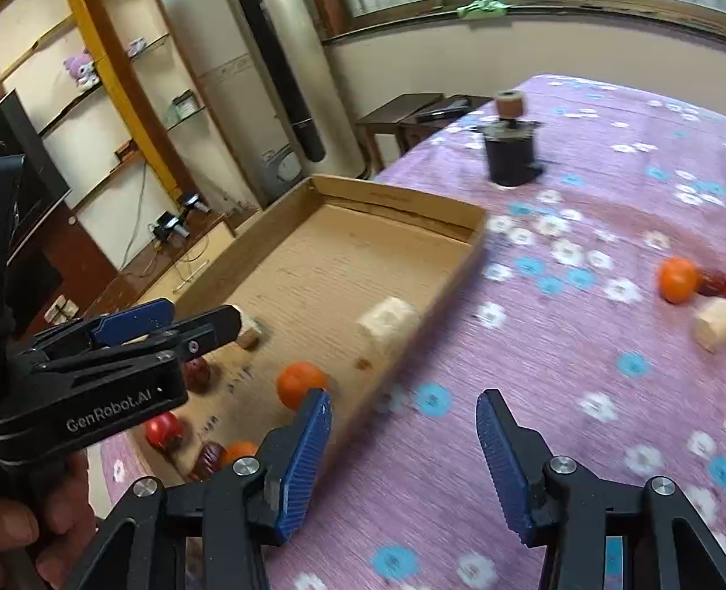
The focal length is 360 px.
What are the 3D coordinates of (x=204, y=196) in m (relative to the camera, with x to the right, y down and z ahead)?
(-0.915, -0.558, 1.867)

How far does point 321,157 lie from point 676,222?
6.089ft

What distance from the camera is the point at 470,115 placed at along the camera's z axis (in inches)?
18.59

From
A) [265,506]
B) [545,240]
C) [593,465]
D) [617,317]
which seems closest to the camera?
[265,506]

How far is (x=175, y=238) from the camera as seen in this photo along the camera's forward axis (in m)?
1.628

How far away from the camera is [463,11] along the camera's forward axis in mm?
1016

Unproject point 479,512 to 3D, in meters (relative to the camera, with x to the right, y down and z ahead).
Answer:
(0.058, 0.113, 0.155)

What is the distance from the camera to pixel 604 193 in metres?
0.276

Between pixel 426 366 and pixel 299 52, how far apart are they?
71.51 inches

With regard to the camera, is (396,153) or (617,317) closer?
(617,317)

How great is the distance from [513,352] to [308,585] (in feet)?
0.630

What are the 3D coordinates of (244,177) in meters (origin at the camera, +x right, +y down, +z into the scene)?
(-0.685, -0.664, 1.897)

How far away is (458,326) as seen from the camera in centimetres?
24.1

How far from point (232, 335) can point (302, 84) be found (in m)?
1.794

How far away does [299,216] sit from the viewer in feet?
1.218

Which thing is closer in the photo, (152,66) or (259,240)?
(259,240)

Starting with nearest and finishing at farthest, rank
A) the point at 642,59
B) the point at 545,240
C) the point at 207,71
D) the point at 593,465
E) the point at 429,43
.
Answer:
the point at 593,465 → the point at 545,240 → the point at 642,59 → the point at 429,43 → the point at 207,71

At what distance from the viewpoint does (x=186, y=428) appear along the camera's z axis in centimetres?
24.7

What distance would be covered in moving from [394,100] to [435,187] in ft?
4.792

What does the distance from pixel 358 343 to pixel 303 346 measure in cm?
4.3

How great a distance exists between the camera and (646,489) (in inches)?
2.18

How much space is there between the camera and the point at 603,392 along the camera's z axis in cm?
16.9

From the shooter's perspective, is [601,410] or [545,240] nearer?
[601,410]
